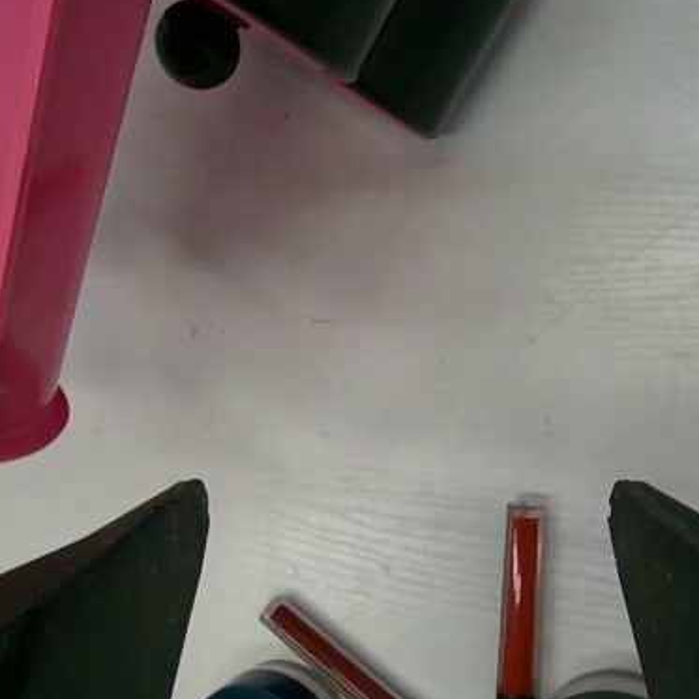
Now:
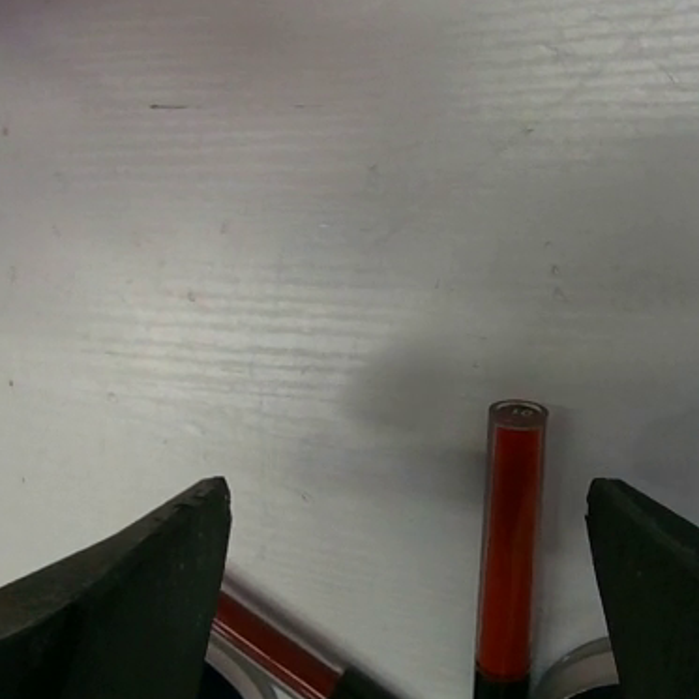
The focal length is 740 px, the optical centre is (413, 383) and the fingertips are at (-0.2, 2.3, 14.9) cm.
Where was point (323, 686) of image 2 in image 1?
out of view
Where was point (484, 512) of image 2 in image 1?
[504, 575]
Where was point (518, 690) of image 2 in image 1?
out of view
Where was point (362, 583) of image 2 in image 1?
[421, 634]
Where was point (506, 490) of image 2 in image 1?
[518, 558]
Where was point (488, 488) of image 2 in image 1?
[506, 557]
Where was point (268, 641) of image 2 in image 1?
[352, 676]
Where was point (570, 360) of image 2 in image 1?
[558, 476]
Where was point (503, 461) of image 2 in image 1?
[516, 538]
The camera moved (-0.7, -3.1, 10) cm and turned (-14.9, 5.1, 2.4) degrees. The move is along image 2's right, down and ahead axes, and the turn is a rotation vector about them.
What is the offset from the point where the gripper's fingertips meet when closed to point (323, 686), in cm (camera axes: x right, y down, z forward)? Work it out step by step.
Same point in image 1: out of view, so can't triangulate
Depth by eye ≈ 19.3 cm
Right of the camera = (x − centre x) × depth ÷ focal length = (323 − 413) × 19.3 ÷ 740 = -2.3 cm
Down from the camera = (y − centre y) × depth ÷ focal length = (686 − 383) × 19.3 ÷ 740 = 7.9 cm
From the fingertips = (right, down, depth) − fingertips = (-2.3, 7.9, 19.3) − (-0.2, 2.3, 14.9) = (-2.1, 5.6, 4.4) cm
Would the fingertips close on that exact spot? no
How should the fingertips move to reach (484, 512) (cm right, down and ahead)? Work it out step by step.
Same point in image 1: (504, 575)
Lens distortion: small
With the camera's turn undone = (504, 575) rotated by (14.9, -5.1, -2.4) degrees = (439, 375)
Shift in y = 375 − 512 = -137 px
Pixels from centre = 375 − 383 = -8 px
Depth = (focal length × move down − pixels from centre × move ahead) ÷ shift = (740 × (-3.1) − (-8) × 10) ÷ (-137) = (-2294 − (-80)) ÷ (-137) = -2214 ÷ (-137) = 16.2 cm
Right of the camera = (x − centre x) × depth ÷ focal length = (484 − 413) × 16.2 ÷ 740 = 1.6 cm
Down from the camera = (y − centre y) × depth ÷ focal length = (512 − 383) × 16.2 ÷ 740 = 2.8 cm
From the fingertips = (right, down, depth) − fingertips = (1.6, 2.8, 16.2) − (-0.2, 2.3, 14.9) = (1.8, 0.5, 1.3) cm
Would the fingertips close on that exact spot? maybe
